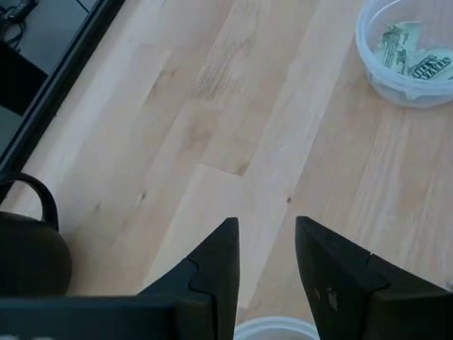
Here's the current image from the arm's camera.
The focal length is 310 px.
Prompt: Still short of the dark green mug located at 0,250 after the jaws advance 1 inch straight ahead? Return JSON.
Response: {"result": true}

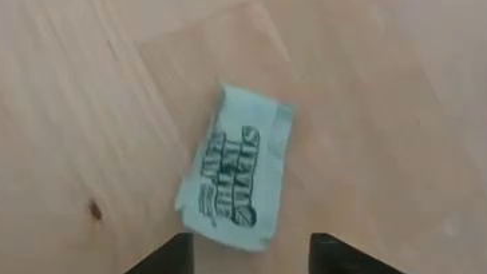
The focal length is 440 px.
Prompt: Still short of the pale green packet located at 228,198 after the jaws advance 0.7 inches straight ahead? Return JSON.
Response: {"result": true}

